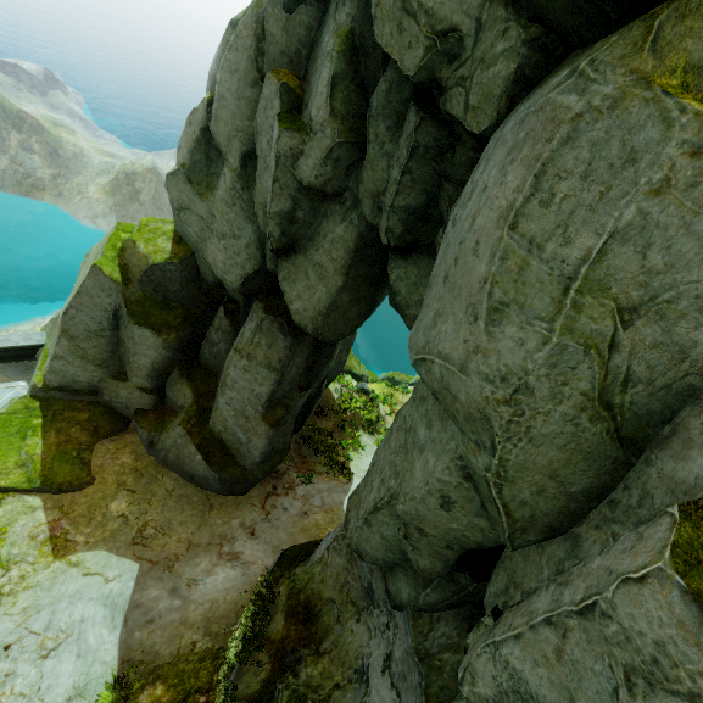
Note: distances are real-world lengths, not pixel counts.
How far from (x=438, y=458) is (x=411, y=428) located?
4.04ft

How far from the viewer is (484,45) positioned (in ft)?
12.6

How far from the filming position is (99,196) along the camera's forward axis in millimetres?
40375

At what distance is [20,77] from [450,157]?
222ft

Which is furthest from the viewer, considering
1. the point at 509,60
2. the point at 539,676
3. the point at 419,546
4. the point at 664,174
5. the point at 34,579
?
the point at 34,579

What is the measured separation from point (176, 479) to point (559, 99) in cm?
1460

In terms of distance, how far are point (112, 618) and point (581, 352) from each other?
13099 mm

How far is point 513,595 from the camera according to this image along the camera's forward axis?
3.94 meters

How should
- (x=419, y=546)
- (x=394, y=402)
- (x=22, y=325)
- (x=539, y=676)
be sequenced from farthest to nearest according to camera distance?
(x=22, y=325)
(x=394, y=402)
(x=419, y=546)
(x=539, y=676)

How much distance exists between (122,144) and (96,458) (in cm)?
5728

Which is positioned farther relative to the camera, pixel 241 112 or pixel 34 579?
pixel 34 579

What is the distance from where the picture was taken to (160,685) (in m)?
9.21

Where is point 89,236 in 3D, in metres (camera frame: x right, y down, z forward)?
(-25.58, -11.29, 38.45)

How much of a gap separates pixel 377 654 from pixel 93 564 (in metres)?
8.89

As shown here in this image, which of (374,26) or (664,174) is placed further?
(374,26)

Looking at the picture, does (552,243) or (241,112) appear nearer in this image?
(552,243)

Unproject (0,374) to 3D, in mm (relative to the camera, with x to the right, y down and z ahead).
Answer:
(-12849, 817, 14684)

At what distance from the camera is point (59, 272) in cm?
3666

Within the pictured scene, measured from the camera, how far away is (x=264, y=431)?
12.9 m

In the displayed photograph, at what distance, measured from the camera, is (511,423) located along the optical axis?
2971 millimetres

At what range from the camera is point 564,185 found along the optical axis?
2.60 meters

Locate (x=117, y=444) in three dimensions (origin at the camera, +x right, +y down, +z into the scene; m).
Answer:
(-8.05, 3.17, 13.80)

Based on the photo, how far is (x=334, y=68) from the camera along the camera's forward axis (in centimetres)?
649
